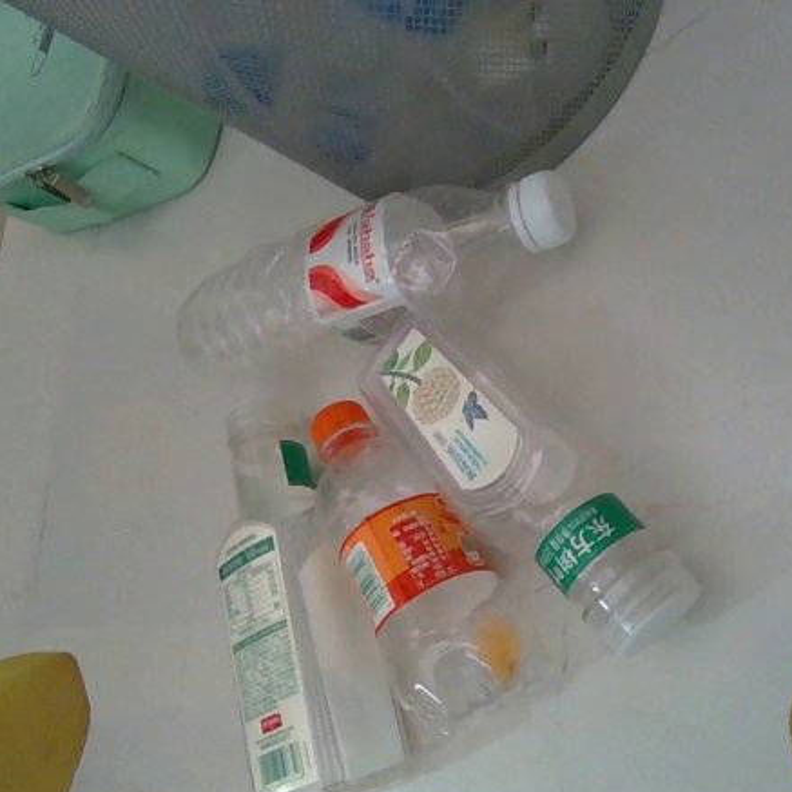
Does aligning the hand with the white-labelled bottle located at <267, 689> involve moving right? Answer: no
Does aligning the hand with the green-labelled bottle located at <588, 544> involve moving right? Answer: yes
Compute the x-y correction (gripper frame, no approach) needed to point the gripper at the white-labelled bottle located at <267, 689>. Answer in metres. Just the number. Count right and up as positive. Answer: (-0.073, -0.164)
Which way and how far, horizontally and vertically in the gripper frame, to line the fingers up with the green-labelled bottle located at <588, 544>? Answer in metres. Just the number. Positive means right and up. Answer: (0.053, -0.075)
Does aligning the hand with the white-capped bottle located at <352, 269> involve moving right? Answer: no
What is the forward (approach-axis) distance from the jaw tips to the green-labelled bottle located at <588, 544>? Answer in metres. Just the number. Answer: 0.139
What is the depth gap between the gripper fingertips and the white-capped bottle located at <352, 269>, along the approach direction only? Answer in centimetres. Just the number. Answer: 25.3
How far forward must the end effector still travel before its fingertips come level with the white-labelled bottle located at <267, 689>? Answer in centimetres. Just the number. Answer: 15.5
